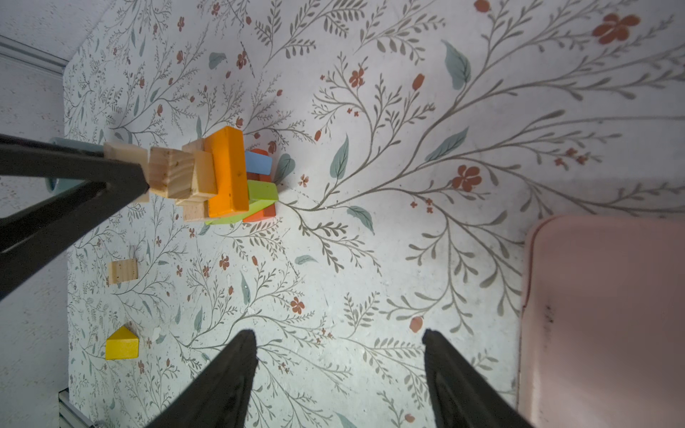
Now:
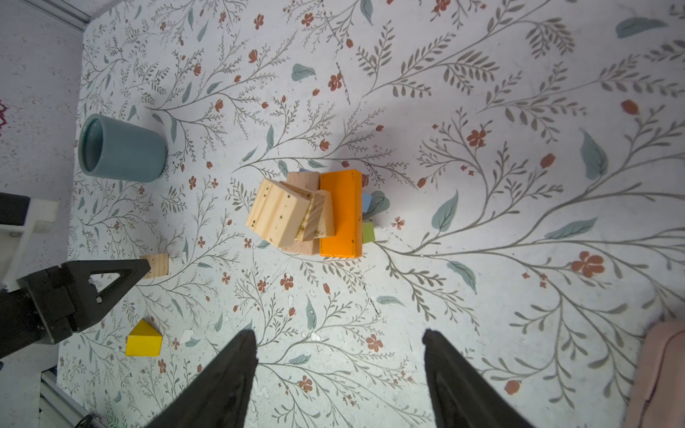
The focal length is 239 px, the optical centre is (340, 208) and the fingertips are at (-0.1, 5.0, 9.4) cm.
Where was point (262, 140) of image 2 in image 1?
[193, 132]
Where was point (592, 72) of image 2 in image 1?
out of view
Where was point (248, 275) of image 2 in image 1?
[195, 263]
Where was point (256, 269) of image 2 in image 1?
[200, 256]
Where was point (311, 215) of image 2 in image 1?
[175, 172]
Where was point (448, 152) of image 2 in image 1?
[335, 99]
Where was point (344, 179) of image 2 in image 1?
[218, 136]
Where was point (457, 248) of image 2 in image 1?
[353, 192]
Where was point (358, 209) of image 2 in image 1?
[236, 164]
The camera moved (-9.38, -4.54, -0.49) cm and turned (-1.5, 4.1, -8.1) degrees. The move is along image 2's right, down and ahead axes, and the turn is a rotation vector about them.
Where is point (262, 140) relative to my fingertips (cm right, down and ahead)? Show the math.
Match in image 1: (193, 132)
Lens distortion: small
Corrected for the turn = (193, 132) rotated by (1.5, -4.1, 8.1) degrees = (180, 99)
Parallax in x = 180 - 262 = -82 px
Pixels from centre = 180 - 340 = -160 px
Depth = (focal length * move right - pixels from centre * move ahead) / parallax = (239 * (-9.38) - (-160) * (-0.49)) / (-82) = (-2241.82 - 78.4) / (-82) = -2320.22 / (-82) = 28.3 cm
Right of the camera: about -9.3 cm
Down from the camera: about -7.5 cm
Offset = (right, down, depth) - fingertips = (-9.3, -7.5, 28.3) - (-0.1, 5.0, 9.4) = (-9.2, -12.5, 18.9) cm
Is that point where the fingertips would close? no
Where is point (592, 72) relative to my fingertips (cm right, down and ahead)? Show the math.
Match in image 1: out of view, so can't triangulate
Depth by eye: about 16.0 cm
Right of the camera: about 16.9 cm
Down from the camera: about -8.5 cm
Offset = (right, down, depth) - fingertips = (16.9, -8.5, 16.0) - (-0.1, 5.0, 9.4) = (17.0, -13.5, 6.6) cm
Is that point where the fingertips would close? no
